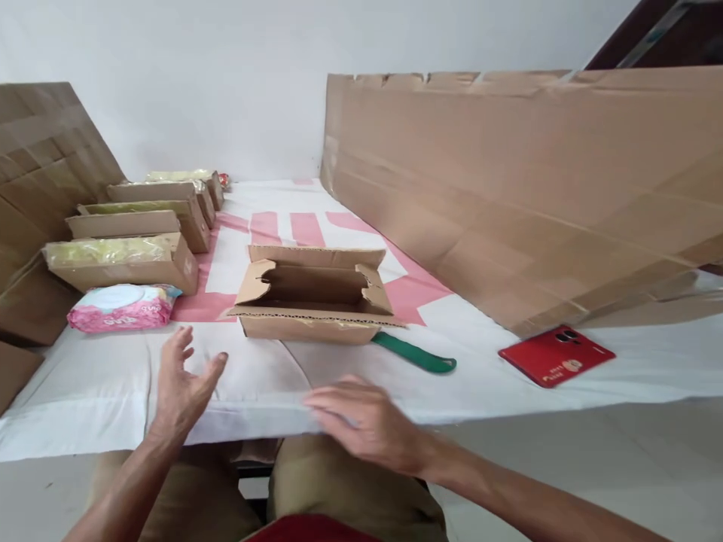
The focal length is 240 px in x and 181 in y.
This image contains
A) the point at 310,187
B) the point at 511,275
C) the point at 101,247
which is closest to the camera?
the point at 101,247

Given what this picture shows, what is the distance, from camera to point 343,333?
15.69 inches

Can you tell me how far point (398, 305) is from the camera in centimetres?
53.8

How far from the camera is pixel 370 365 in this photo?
41.8 cm

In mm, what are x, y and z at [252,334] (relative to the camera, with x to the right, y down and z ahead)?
(-178, 144, 367)

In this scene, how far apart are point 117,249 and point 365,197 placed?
2.087 ft

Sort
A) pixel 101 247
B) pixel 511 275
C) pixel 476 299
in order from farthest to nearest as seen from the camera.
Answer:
pixel 476 299
pixel 511 275
pixel 101 247

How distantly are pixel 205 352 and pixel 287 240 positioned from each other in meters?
0.417

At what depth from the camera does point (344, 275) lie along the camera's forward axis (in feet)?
1.319

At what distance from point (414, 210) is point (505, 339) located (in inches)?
14.63

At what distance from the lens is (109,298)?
0.970 ft

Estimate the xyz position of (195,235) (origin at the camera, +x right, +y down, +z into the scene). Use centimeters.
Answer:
(-38.1, -11.4, 47.2)

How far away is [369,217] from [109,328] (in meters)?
0.728

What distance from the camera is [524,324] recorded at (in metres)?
0.532

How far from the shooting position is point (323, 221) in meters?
0.771

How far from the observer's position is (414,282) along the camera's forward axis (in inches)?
23.48

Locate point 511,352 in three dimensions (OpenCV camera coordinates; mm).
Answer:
(238, 184, 514)

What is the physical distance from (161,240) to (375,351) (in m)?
0.446

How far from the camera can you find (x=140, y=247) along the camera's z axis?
0.309m

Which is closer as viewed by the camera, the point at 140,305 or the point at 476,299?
the point at 140,305

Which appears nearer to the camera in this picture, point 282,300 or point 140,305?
point 140,305

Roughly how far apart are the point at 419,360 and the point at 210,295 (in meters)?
0.420
